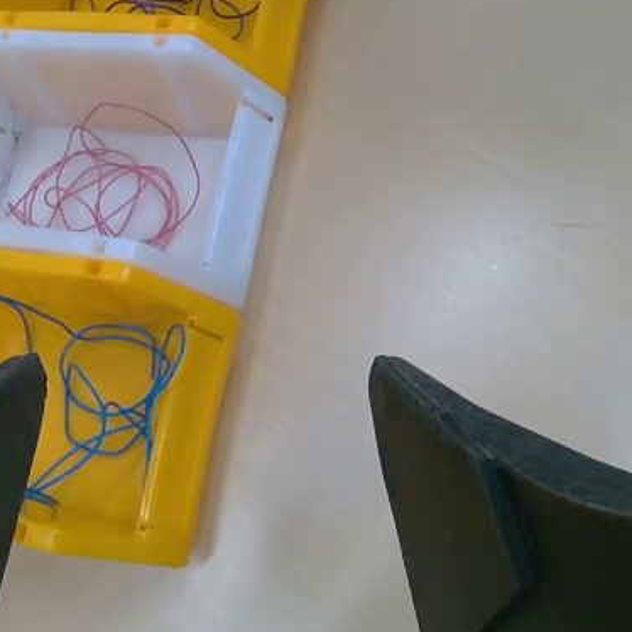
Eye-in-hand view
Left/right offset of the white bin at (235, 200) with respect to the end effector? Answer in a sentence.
I'd say 0.9 cm to the right.

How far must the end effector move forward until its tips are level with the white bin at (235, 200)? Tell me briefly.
About 16.1 cm, forward only.

